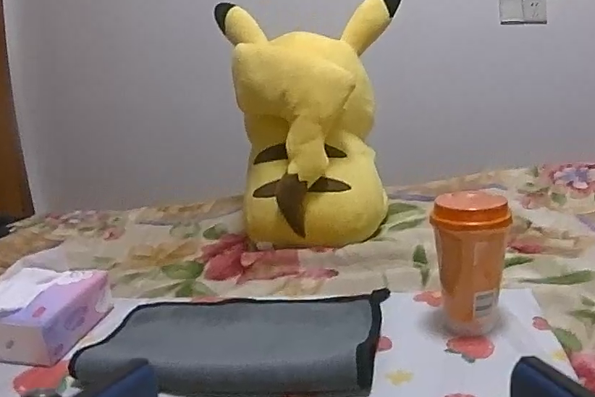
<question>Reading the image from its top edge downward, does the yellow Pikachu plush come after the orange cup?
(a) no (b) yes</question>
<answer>(a)</answer>
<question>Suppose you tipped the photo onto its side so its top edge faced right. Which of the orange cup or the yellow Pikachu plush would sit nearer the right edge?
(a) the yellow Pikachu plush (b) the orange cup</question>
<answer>(a)</answer>
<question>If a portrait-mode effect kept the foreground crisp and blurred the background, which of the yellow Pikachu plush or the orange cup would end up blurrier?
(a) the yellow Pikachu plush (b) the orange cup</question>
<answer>(a)</answer>
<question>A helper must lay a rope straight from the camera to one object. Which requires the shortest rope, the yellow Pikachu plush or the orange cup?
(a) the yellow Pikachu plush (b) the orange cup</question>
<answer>(b)</answer>
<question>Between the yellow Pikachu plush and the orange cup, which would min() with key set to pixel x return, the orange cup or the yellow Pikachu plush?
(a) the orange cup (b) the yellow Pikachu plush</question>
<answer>(b)</answer>
